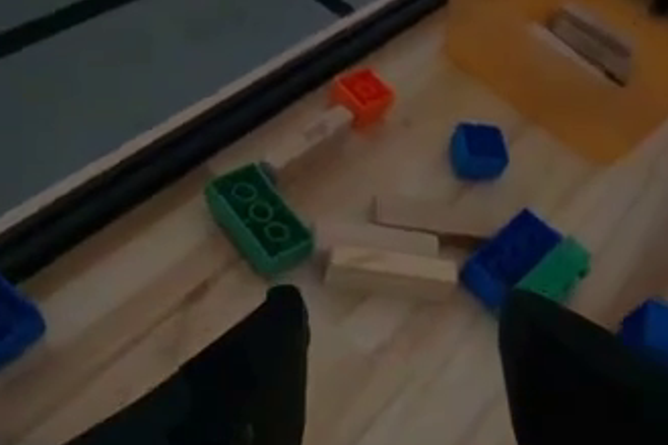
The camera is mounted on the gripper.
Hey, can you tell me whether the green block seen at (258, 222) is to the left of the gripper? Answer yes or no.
yes

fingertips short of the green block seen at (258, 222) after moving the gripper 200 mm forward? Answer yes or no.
yes

